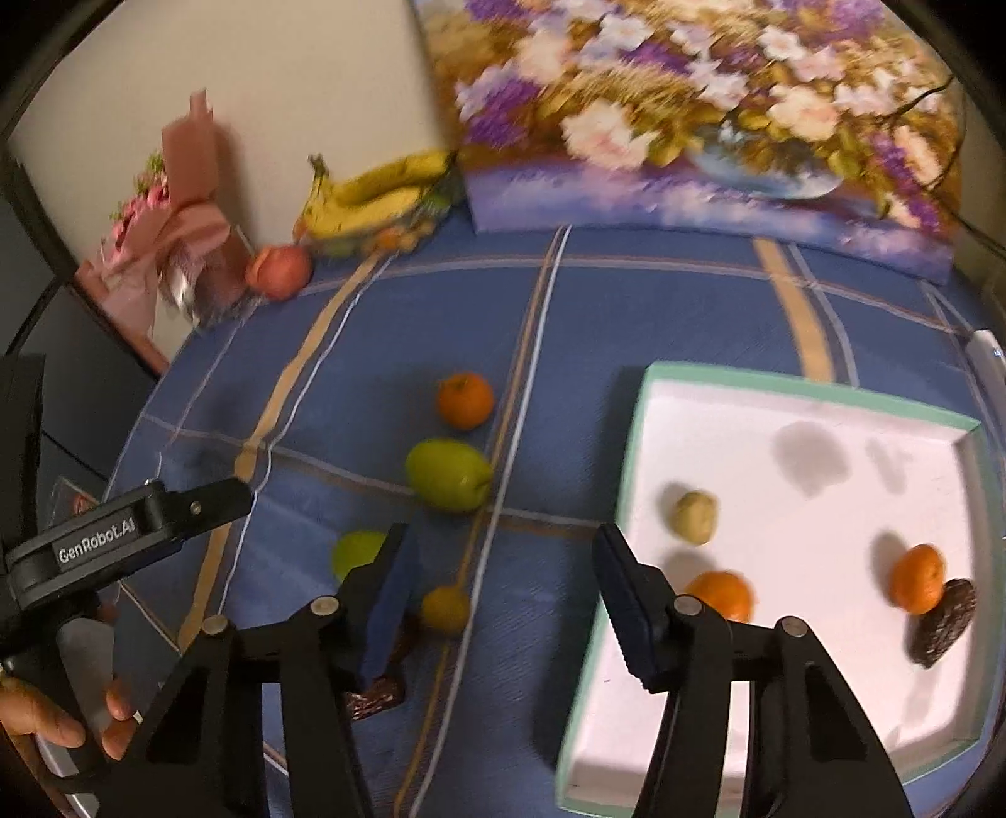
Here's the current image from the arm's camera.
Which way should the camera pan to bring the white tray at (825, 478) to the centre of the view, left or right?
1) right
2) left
1) right
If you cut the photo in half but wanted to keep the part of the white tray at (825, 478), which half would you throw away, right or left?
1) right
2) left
2) left
